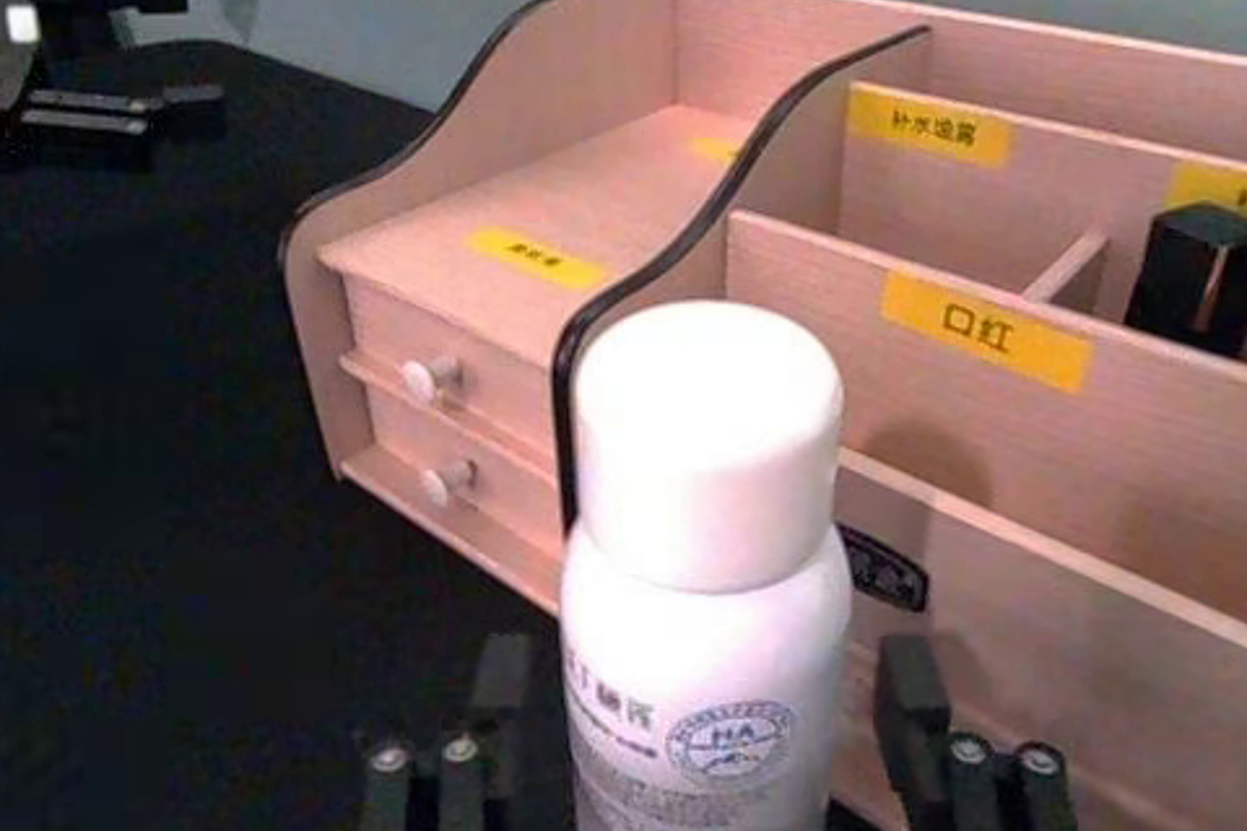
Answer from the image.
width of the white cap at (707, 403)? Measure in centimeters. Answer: 3.3
